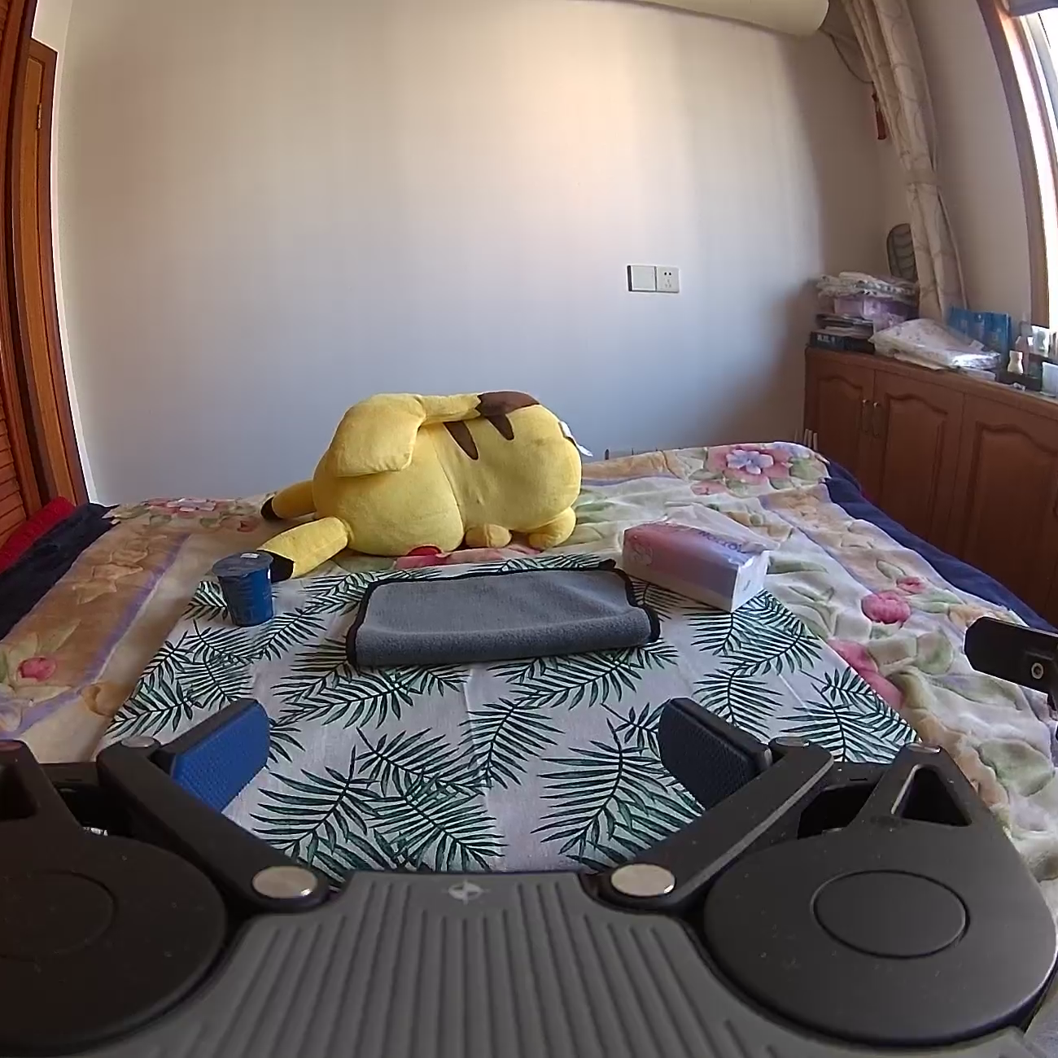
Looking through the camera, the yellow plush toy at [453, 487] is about 84.3 cm away.
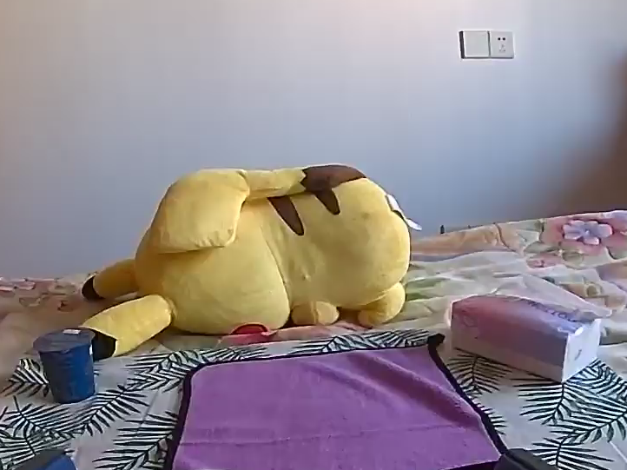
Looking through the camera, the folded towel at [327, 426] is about 59.0 cm away.
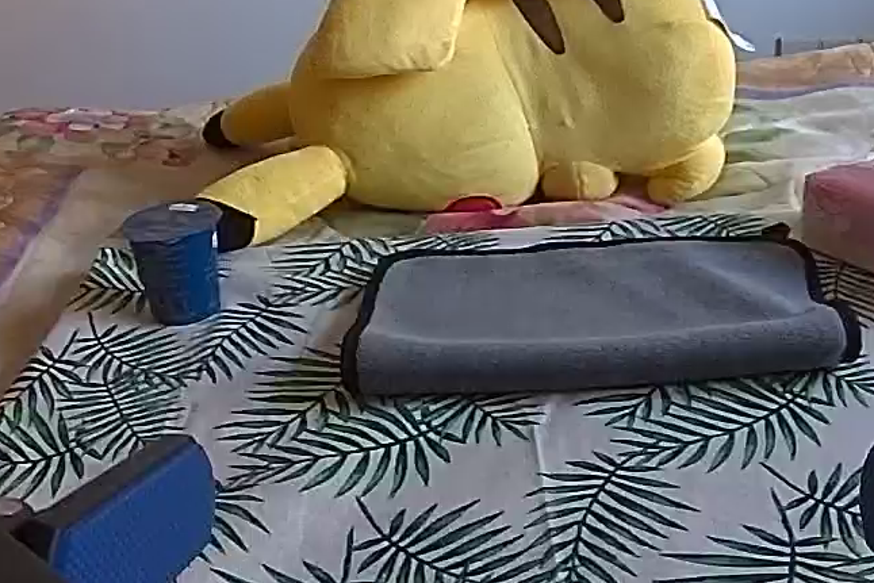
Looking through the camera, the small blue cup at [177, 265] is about 62.3 cm away.
